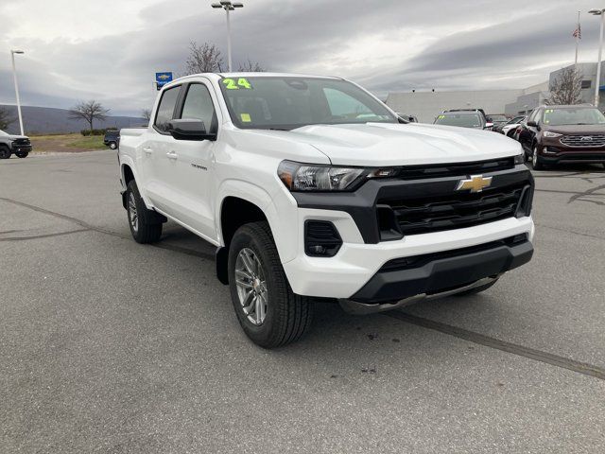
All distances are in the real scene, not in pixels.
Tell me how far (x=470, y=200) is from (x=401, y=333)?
44.2 inches

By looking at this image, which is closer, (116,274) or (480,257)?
(480,257)

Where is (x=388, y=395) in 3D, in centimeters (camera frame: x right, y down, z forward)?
(48, 94, 276)

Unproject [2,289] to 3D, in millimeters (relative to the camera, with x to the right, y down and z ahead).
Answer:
(-2829, 593, 4652)

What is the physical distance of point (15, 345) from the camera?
11.4ft

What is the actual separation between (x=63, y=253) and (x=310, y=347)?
3.94 m

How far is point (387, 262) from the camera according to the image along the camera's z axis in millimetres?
2629

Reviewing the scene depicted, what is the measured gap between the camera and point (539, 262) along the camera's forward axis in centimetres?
505

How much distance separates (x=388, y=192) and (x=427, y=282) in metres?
0.54

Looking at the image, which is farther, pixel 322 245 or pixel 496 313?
pixel 496 313

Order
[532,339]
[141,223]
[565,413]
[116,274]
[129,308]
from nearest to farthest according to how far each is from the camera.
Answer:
[565,413] → [532,339] → [129,308] → [116,274] → [141,223]

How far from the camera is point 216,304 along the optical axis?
4.19m

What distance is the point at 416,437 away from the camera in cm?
240

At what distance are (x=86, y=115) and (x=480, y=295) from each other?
79556 mm

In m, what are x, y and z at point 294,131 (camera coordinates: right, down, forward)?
(-0.06, -0.66, 3.41)

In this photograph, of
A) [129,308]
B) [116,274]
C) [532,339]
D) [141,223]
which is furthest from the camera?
[141,223]

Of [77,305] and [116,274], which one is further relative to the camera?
[116,274]

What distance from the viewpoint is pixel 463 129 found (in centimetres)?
369

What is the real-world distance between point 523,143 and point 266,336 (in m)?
13.5

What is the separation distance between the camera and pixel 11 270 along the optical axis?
17.2 ft

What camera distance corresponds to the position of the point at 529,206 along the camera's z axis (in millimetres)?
3346

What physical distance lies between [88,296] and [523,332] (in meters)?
3.60

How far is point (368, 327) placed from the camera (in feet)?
11.9
